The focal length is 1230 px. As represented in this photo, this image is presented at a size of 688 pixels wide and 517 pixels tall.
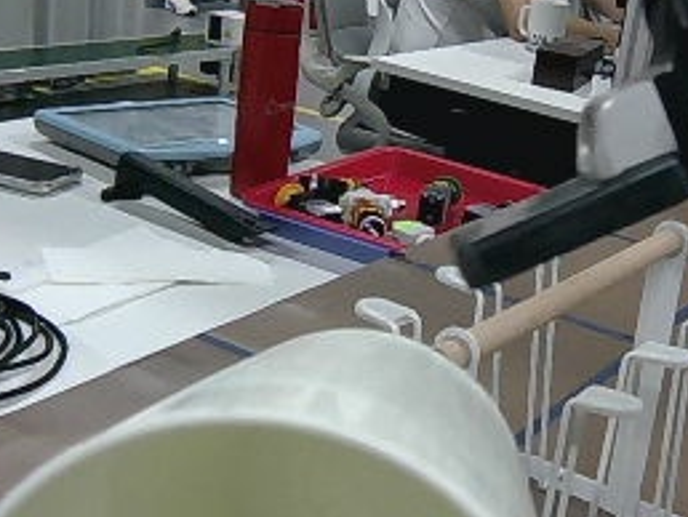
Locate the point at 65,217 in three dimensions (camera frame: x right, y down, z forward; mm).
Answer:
(-277, -42, 1276)

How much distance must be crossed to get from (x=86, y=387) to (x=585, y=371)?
34.0 cm

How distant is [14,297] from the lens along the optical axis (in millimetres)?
1054

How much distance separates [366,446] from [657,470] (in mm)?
626

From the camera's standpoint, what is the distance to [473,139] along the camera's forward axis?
7.049 feet

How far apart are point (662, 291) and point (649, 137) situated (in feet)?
1.52

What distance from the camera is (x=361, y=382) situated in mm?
187

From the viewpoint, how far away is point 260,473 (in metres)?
0.21

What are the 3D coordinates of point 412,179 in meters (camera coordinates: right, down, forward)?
(0.082, -0.094, 1.479)

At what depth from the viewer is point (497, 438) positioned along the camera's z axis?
0.657ft

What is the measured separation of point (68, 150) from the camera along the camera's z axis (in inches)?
58.27

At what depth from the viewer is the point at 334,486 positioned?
21.5 centimetres

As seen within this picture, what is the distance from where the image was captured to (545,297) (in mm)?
516

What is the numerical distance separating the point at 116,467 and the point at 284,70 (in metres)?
1.16

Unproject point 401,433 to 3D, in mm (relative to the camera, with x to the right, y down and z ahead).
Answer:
(8, 24, 168)

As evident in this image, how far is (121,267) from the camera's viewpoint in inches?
46.12

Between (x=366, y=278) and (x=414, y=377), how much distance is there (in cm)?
79.7

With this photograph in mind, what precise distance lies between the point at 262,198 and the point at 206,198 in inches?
2.54
